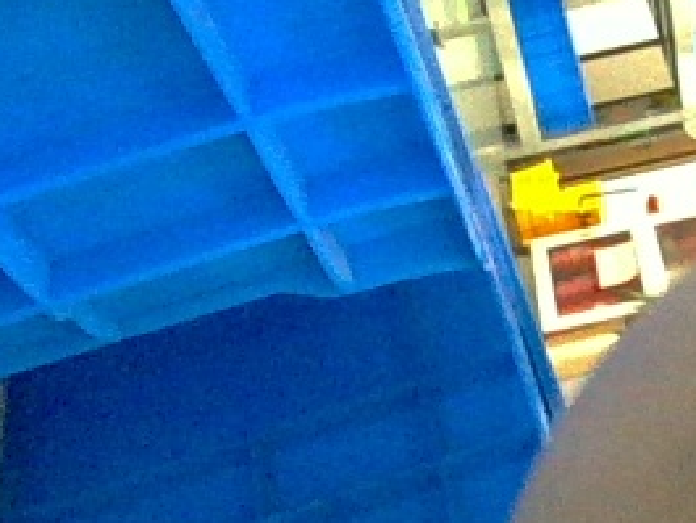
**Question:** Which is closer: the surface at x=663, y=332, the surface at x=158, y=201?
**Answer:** the surface at x=663, y=332

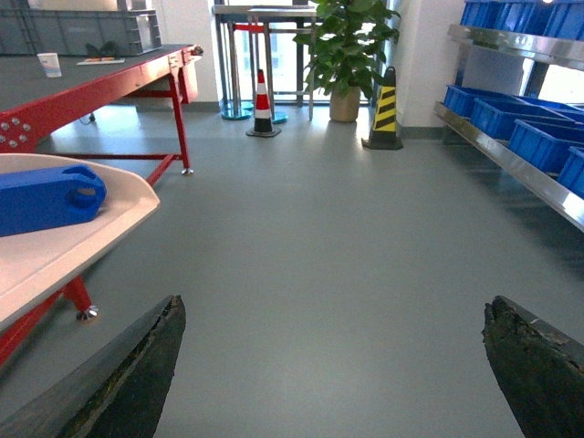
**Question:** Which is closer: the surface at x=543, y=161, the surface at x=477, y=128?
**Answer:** the surface at x=543, y=161

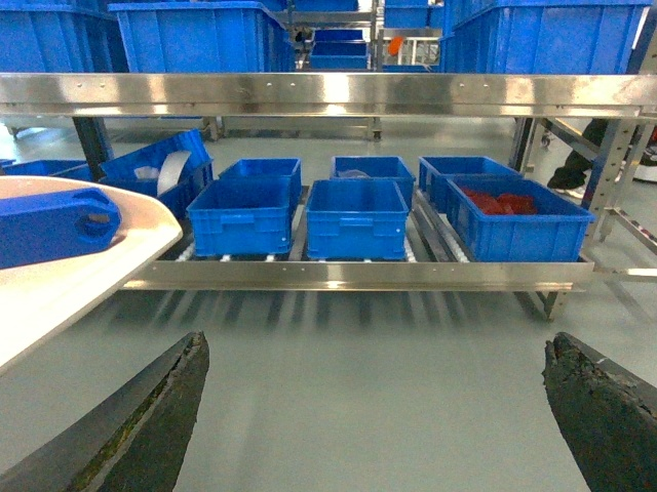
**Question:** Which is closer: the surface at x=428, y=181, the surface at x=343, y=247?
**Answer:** the surface at x=343, y=247

